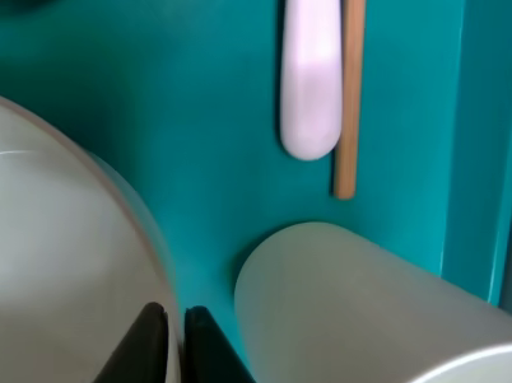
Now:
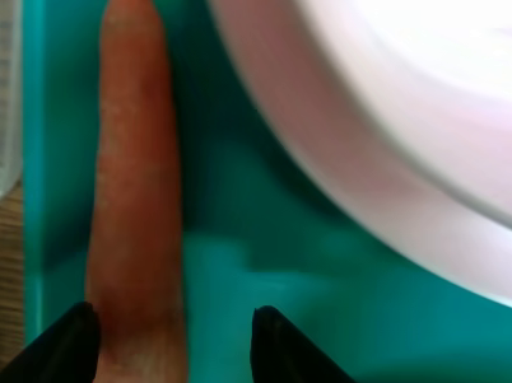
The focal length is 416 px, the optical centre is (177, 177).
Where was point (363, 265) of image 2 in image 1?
out of view
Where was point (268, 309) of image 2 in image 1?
on the gripper
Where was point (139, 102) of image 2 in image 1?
out of view
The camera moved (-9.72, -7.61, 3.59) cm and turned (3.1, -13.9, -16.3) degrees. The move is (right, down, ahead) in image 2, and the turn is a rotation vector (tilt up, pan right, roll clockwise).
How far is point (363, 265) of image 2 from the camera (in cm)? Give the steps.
Match in image 1: out of view, so can't triangulate
Depth by eye: about 10.5 cm
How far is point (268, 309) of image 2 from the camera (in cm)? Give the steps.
Match in image 1: it moves with the camera, so can't triangulate
Depth by eye: about 8.9 cm
